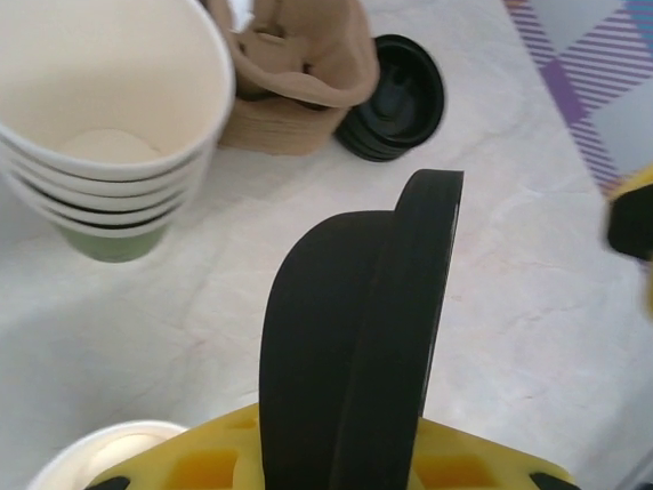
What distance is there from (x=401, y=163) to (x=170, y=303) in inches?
9.34

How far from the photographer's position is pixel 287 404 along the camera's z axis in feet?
0.202

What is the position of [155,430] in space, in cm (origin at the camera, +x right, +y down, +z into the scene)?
(-7.1, 7.7, 18.2)

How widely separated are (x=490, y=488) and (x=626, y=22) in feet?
2.066

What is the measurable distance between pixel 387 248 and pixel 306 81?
0.723 feet

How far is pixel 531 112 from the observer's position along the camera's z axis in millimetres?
513

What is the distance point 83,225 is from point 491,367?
340 millimetres

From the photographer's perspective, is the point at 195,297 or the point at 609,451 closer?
the point at 195,297

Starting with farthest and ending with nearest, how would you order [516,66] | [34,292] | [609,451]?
[516,66] > [609,451] > [34,292]

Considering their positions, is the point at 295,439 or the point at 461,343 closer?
the point at 295,439

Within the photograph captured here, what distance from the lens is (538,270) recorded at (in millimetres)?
447

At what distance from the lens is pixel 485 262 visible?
42.3cm

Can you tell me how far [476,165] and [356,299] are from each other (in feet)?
1.395

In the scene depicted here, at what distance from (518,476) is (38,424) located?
0.283 metres

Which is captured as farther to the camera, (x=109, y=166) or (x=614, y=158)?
(x=614, y=158)

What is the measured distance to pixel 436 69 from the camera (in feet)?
1.213

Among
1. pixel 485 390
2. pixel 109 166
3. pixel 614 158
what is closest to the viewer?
pixel 109 166

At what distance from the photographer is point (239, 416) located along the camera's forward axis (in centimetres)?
8.2

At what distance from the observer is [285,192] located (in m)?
0.360

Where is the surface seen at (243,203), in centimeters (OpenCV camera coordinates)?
(-6.3, -3.1, 34.3)

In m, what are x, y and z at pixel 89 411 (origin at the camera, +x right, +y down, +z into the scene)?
(-0.143, 0.101, 0.265)

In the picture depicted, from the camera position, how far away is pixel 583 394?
425mm

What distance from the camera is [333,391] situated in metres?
0.060
